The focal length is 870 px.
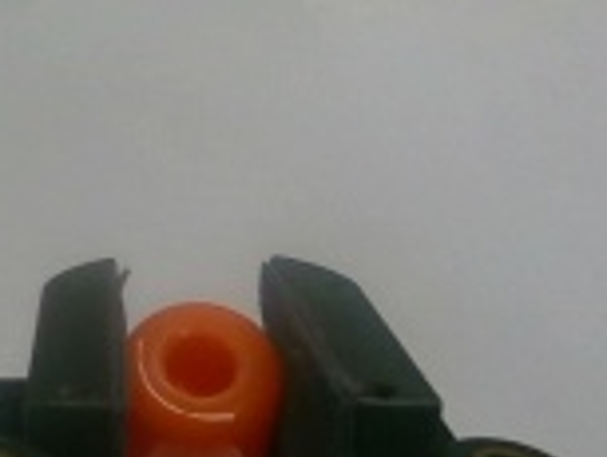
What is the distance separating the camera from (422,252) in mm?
230

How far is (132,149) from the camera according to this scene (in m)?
0.265

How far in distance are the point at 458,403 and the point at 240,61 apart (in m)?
0.155

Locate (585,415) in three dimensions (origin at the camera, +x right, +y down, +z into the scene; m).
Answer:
(0.057, 0.039, 0.192)

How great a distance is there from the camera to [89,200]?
24.6cm

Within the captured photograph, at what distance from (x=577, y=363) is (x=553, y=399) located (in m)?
0.012

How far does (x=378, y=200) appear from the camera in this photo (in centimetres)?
24.5

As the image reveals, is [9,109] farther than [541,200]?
Yes

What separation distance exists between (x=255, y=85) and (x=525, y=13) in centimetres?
9.9

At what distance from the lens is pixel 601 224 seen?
0.239 meters

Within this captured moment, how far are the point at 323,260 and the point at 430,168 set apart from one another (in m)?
0.048

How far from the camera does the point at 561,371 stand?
201 millimetres

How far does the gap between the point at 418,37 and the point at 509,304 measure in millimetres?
126

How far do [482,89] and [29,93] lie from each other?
0.485ft

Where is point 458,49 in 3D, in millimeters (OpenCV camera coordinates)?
(49, -59, 306)

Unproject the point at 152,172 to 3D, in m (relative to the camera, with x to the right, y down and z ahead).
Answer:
(-0.045, -0.017, 0.256)

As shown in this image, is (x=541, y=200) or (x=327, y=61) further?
(x=327, y=61)

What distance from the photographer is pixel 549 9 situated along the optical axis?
0.325m

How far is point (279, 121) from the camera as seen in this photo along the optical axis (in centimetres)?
27.6

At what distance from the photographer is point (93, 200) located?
246mm
